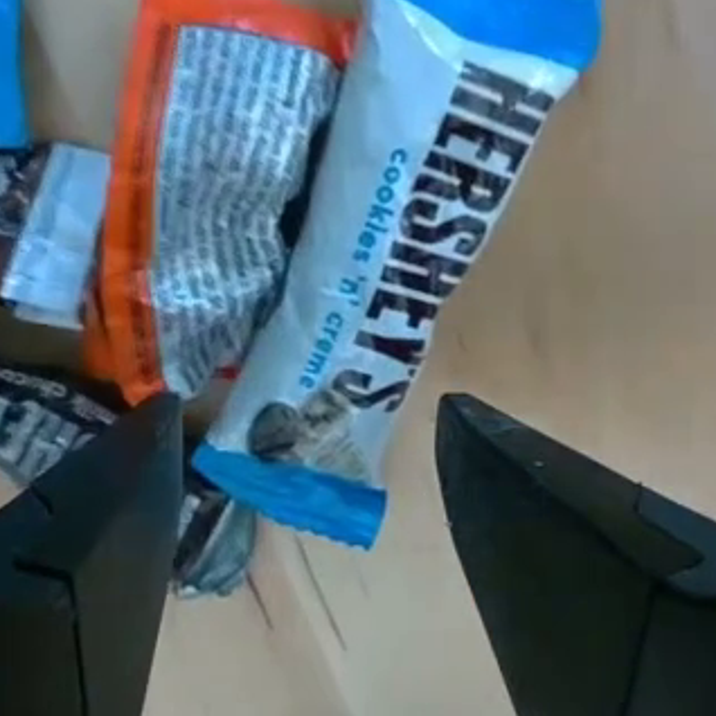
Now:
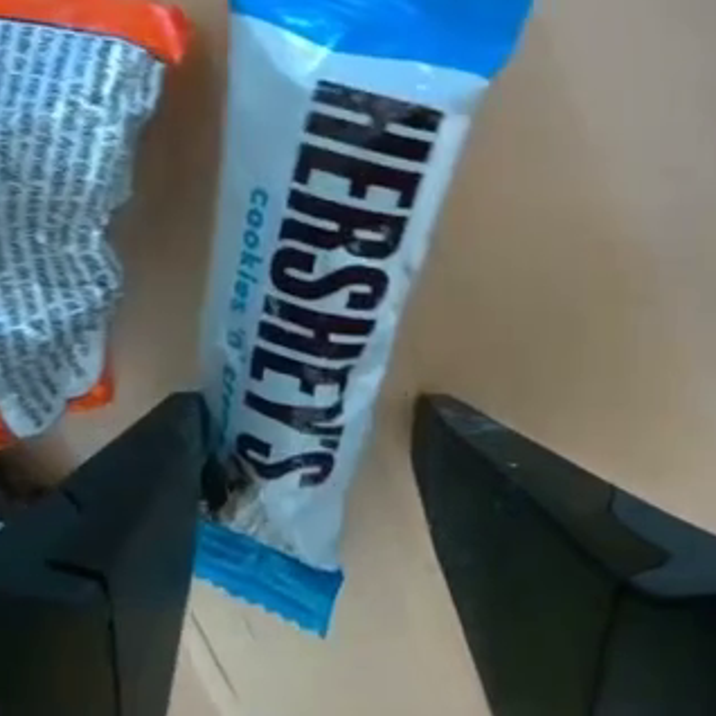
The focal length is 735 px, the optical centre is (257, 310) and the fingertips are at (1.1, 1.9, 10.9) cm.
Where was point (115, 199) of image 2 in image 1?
[294, 191]
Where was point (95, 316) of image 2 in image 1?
[262, 295]
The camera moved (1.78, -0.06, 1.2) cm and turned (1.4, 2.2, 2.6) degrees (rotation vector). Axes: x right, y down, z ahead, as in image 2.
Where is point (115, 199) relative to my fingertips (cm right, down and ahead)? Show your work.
Match in image 1: (294, 191)
Lens distortion: small
Corrected for the turn = (294, 191) rotated by (-1.4, -2.2, -2.6) degrees = (261, 209)
Disparity in x = 261 - 115 = 146 px
Pixels from centre = 261 - 257 = 4 px
Depth = (focal length * move right - pixels from centre * move ahead) / disparity = (735 * 1.78 - 4 * 1.2) / 146 = (1308.3 - 4.8) / 146 = 1303.5 / 146 = 8.9 cm
Right of the camera = (x - centre x) * depth / focal length = (115 - 257) * 8.9 / 735 = -1.7 cm
Down from the camera = (y - centre y) * depth / focal length = (199 - 310) * 8.9 / 735 = -1.3 cm
From the fingertips = (right, down, depth) - fingertips = (-1.7, -1.3, 8.9) - (1.1, 1.9, 10.9) = (-2.8, -3.2, -2.0) cm
If I closed now, would that point be between the fingertips? no
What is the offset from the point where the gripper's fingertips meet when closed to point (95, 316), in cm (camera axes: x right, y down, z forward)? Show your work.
Match in image 1: (262, 295)
Lens distortion: small
Corrected for the turn = (262, 295) rotated by (-1.4, -2.2, -2.6) degrees = (234, 313)
Disparity in x = 234 - 95 = 139 px
Pixels from centre = 234 - 257 = -23 px
Depth = (focal length * move right - pixels from centre * move ahead) / disparity = (735 * 1.78 - (-23) * 1.2) / 139 = (1308.3 - (-27.6)) / 139 = 1335.9 / 139 = 9.6 cm
Right of the camera = (x - centre x) * depth / focal length = (95 - 257) * 9.6 / 735 = -2.1 cm
Down from the camera = (y - centre y) * depth / focal length = (316 - 310) * 9.6 / 735 = 0.1 cm
From the fingertips = (right, down, depth) - fingertips = (-2.1, 0.1, 9.6) - (1.1, 1.9, 10.9) = (-3.2, -1.8, -1.3) cm
If I closed now, would that point be between the fingertips? no
